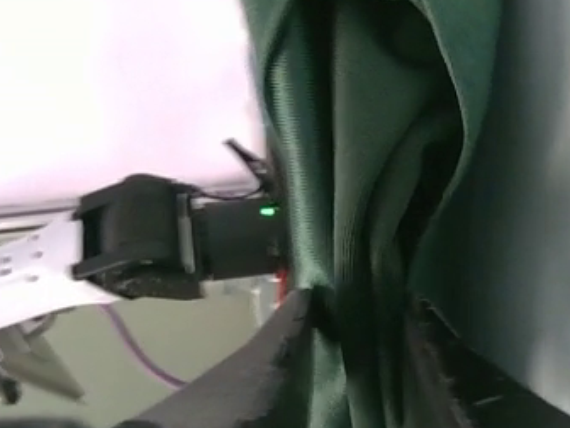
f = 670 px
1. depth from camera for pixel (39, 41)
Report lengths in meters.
~0.736 meters
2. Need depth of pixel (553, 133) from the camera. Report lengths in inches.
~4.8 inches
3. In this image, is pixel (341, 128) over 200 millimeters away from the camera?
No
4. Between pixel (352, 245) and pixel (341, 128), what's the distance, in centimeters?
~2.2 centimeters
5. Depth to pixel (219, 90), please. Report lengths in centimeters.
~81.3 centimeters
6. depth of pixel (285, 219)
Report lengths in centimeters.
~51.4 centimeters
